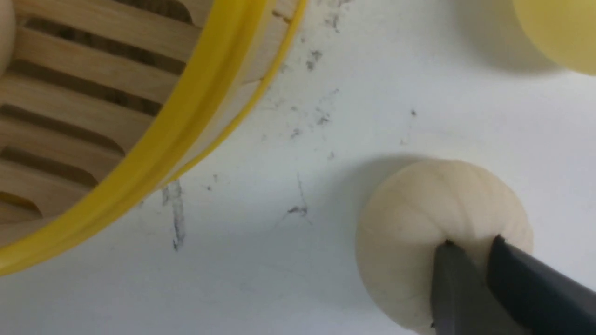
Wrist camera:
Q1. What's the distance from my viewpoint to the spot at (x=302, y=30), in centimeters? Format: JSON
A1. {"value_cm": 13.6}

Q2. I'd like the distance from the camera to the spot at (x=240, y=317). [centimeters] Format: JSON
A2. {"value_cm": 16.4}

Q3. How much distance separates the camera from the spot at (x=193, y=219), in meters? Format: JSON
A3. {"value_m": 0.156}

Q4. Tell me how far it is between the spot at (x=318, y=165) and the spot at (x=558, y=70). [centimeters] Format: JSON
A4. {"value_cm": 8.0}

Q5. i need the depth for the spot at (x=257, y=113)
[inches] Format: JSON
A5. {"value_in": 5.7}

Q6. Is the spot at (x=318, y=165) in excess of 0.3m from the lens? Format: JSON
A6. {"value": false}

